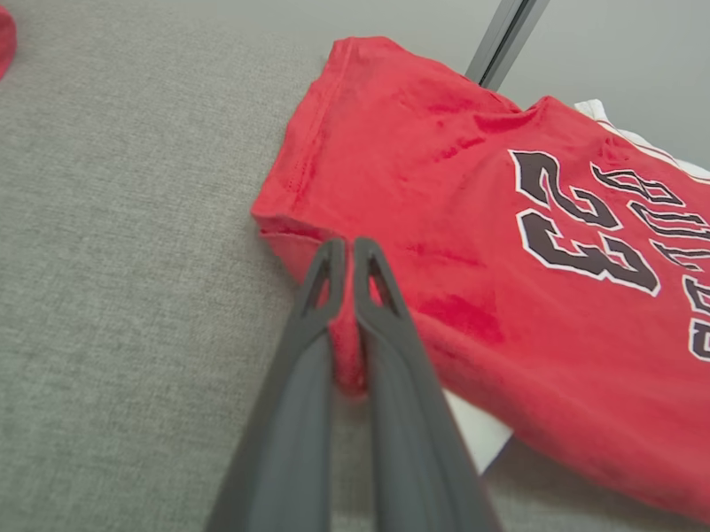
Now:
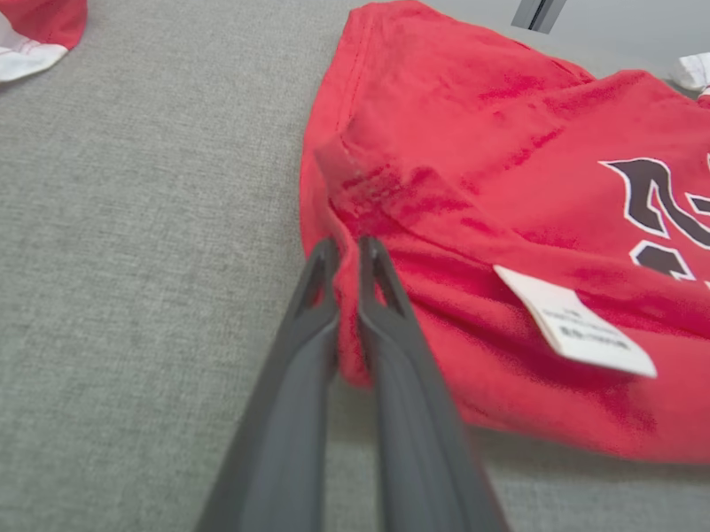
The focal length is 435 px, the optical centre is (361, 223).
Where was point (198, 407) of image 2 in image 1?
[68, 510]
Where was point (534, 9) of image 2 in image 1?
[487, 64]
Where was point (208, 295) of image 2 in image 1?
[97, 378]
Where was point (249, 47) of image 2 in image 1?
[186, 95]
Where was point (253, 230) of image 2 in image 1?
[157, 303]
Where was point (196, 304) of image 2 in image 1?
[82, 388]
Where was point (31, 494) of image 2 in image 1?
out of view
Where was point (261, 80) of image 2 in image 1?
[193, 133]
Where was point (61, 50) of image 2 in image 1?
out of view
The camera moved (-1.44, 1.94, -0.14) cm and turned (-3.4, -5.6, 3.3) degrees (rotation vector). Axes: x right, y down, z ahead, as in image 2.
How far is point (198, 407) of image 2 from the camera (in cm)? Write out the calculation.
In image 1: (68, 510)
Lens distortion: too large to triangulate
Depth by eye: about 11.7 cm
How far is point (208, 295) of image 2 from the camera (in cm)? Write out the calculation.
In image 1: (97, 378)
Lens distortion: small
Without the rotation = (97, 378) rotated by (3.4, 5.6, -3.3) degrees = (164, 355)
Parallax in y = 355 - 295 = 60 px
Pixels from centre = 355 - 223 = 132 px
Depth = (focal length * move down - pixels from centre * move ahead) / parallax = (435 * 1.94 - 132 * (-0.14)) / 60 = (843.9 - (-18.48)) / 60 = 862.38 / 60 = 14.4 cm
